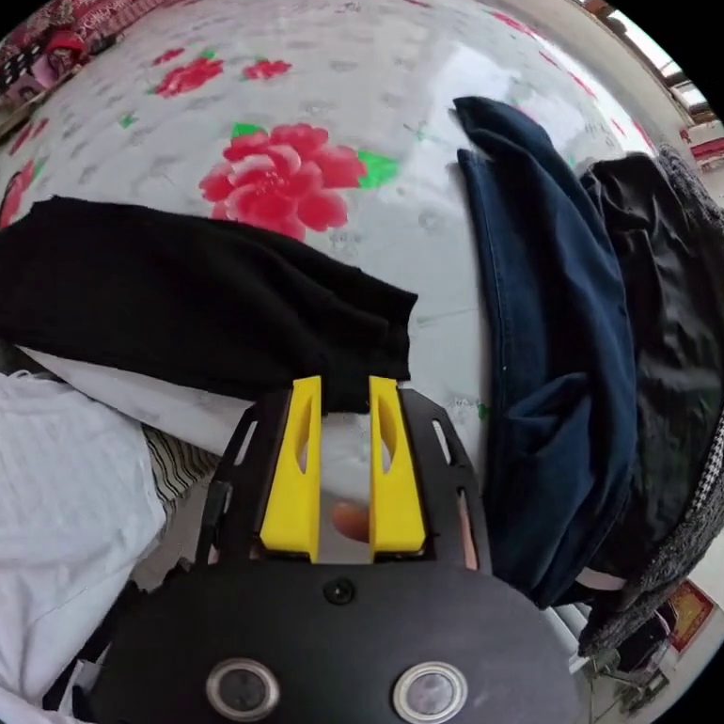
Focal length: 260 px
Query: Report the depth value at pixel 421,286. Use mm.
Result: Estimated at 358 millimeters.
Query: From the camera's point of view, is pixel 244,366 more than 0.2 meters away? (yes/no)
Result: yes
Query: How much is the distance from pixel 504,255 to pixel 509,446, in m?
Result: 0.271 meters
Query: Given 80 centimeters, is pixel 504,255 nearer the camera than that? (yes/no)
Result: yes
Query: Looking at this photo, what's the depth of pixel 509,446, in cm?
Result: Around 29.5 centimeters.
